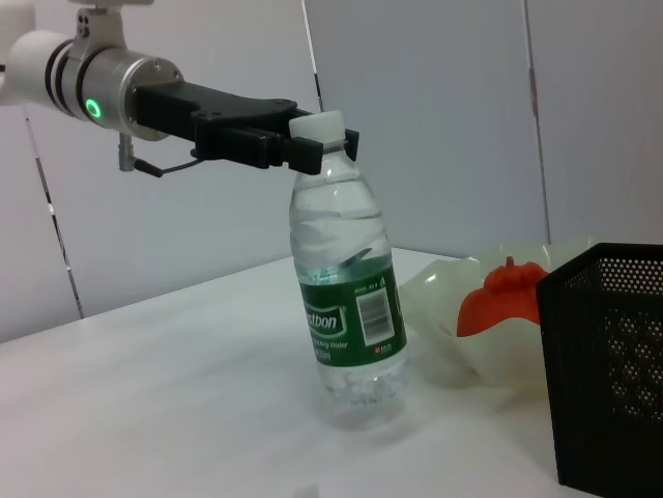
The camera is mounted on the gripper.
ok so the bottle at [347, 312] and the pen holder at [611, 375], which one is further away from the camera in this shot
The bottle.

Which lies at the greater depth: point [68, 77] or point [292, 17]?
Point [292, 17].

In this picture, how far from the camera is point [316, 143]?
Roughly 35.2 cm.

Compare the depth of point [490, 178] and point [614, 93]; which is closer to the camera?
Point [614, 93].

If I'm looking through this camera, how far away is point [572, 101]?
Roughly 59.5 cm.

Range to point [466, 79]?
Roughly 70.2 cm.

Report the point-to-point distance between the bottle at [347, 312] and the pen holder at [611, 375].
Roughly 15.3 cm.

How far off is point [466, 79] from point [490, 178]?
Roughly 11.4 cm.

